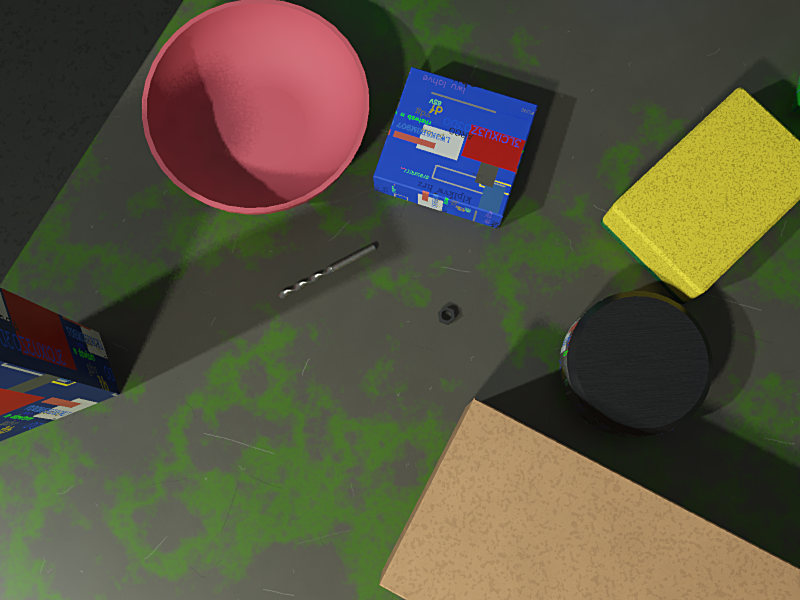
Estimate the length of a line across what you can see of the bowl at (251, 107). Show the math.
Physical size ≈ 13.7 cm
Opposite edges: (142, 107), (368, 107)
Apparent size = 368 - 142 = 226 px
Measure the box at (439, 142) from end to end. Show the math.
Physical size ≈ 8.2 cm
Opposite edges: (390, 127), (517, 166)
Apparent size = sqrt((517 - 390)^2 + (166 - 127)^2) = 133 px
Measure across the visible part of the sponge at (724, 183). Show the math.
Physical size ≈ 11.8 cm
Opposite edges: (641, 265), (784, 126)
Apparent size = sqrt((784 - 641)^2 + (265 - 126)^2) = 199 px
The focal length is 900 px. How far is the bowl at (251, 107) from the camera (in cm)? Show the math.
Depth = focal length * physical size / apparent size = 900 * 13.7 / 226 = 54.6 cm
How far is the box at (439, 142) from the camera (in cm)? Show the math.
Depth = focal length * physical size / apparent size = 900 * 8.2 / 133 = 55.5 cm
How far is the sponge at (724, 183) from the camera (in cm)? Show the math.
Depth = focal length * physical size / apparent size = 900 * 11.8 / 199 = 53.4 cm
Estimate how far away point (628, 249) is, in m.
0.56
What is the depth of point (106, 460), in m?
0.55
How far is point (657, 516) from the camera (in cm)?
47.0
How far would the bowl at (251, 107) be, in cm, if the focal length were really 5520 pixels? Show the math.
Depth = focal length * physical size / apparent size = 5520 * 13.7 / 226 = 334.6 cm
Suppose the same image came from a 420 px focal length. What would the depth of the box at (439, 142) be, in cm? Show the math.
Depth = focal length * physical size / apparent size = 420 * 8.2 / 133 = 25.9 cm
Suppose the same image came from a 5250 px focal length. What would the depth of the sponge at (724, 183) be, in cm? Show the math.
Depth = focal length * physical size / apparent size = 5250 * 11.8 / 199 = 311.3 cm
